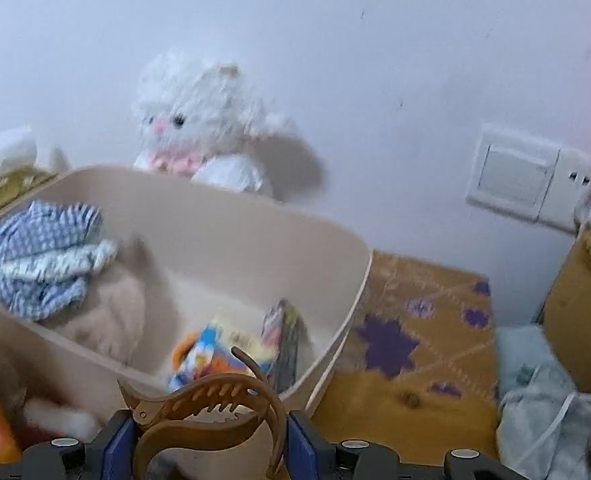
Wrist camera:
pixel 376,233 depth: 58 centimeters
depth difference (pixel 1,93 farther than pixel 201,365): 29 centimeters
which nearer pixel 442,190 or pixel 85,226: Pixel 85,226
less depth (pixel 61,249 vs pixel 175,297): Pixel 61,249
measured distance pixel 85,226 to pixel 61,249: 3 centimeters
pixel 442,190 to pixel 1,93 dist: 58 centimeters
